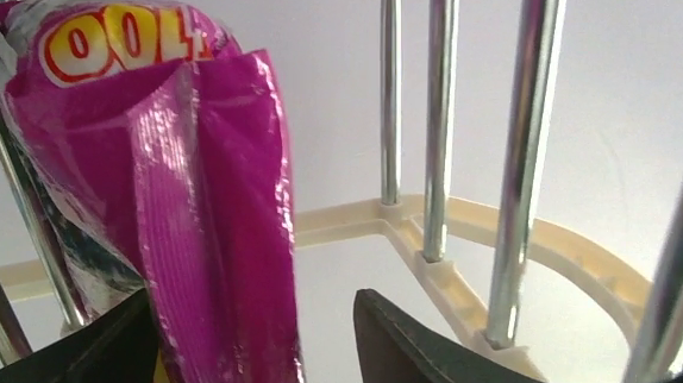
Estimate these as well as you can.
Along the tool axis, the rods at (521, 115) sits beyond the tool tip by 3.6 cm.
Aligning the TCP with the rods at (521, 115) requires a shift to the right.
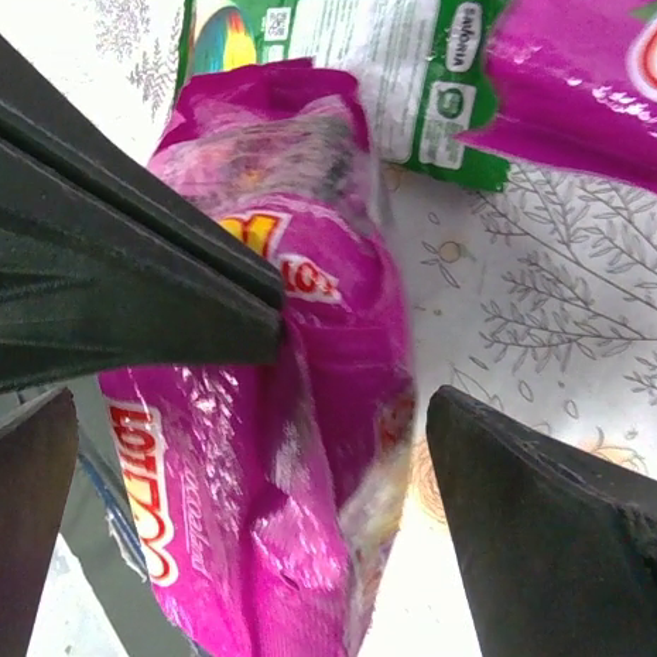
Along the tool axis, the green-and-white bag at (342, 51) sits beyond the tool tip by 14.2 cm.
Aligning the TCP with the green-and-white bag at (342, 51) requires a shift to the right.
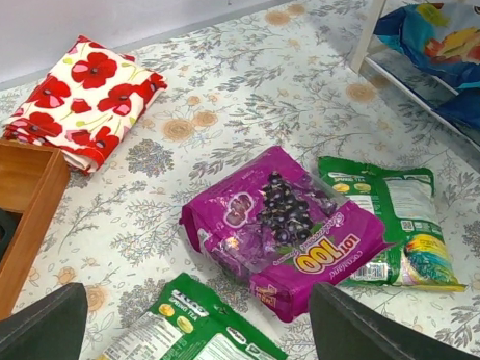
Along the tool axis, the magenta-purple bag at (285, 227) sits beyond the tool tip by 20.1 cm.
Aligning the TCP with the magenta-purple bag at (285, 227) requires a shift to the right.
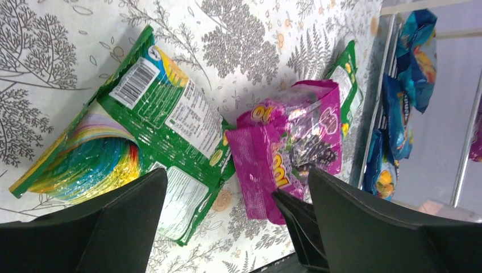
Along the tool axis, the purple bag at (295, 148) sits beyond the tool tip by 9.1 cm.
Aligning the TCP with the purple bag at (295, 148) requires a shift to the right.
